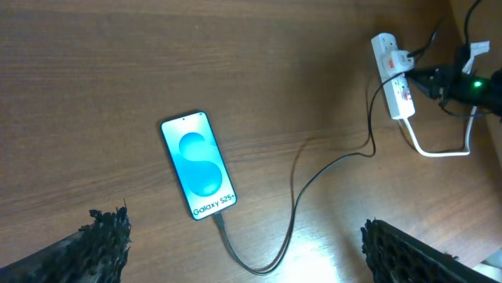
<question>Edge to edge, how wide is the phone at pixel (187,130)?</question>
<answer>0.073 m</answer>
